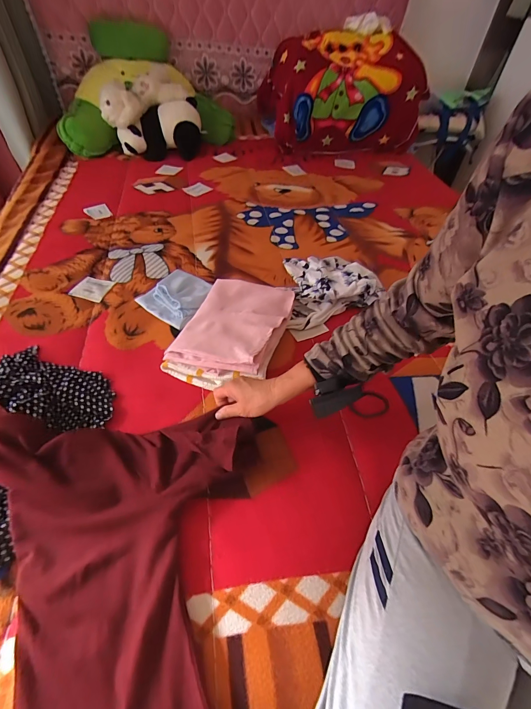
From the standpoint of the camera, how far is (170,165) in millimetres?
1166

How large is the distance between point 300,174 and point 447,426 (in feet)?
3.98

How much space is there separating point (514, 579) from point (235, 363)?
0.41 metres

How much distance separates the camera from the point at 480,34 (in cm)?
155.6

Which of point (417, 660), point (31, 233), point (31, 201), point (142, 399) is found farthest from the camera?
point (31, 201)

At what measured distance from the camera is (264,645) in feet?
1.19

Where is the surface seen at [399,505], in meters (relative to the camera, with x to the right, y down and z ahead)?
(0.162, 0.183, 0.391)

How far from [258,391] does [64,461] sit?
0.29 m

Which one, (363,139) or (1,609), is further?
(363,139)

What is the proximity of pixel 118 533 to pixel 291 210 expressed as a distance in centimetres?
97.0

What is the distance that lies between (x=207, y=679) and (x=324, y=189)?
125.3 centimetres

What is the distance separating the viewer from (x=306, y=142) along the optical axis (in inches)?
50.92

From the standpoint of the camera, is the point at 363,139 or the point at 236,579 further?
the point at 363,139

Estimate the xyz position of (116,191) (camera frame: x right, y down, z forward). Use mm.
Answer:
(-470, -513, 1017)

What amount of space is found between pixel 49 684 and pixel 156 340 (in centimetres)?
48.5

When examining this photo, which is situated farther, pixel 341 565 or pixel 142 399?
pixel 142 399

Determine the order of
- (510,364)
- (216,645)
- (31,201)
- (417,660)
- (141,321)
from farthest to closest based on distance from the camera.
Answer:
(31,201), (141,321), (216,645), (417,660), (510,364)

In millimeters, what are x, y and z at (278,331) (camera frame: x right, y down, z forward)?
(25, -44, 622)

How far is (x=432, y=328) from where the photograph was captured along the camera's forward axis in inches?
13.35

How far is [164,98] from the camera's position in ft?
3.77

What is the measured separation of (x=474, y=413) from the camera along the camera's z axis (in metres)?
0.23

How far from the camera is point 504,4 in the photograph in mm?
1368

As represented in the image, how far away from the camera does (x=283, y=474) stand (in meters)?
0.49
